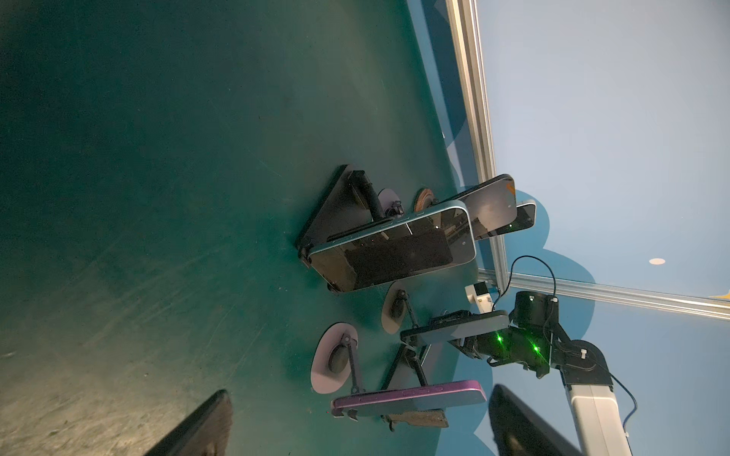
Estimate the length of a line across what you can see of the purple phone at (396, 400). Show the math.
Real size: about 14.9 cm
Edge pixels: (331, 409), (483, 390)
Size in pixels = sqrt((483 - 331)^2 + (409 - 390)^2) = 153 px
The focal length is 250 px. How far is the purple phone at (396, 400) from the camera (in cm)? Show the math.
Depth = focal length * real size / size in pixels = 250 * 14.9 / 153 = 24.3 cm
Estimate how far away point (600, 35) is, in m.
0.333
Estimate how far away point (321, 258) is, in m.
0.244
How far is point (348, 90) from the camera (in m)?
0.292
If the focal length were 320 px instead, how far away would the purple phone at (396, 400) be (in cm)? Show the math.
Depth = focal length * real size / size in pixels = 320 * 14.9 / 153 = 31.2 cm
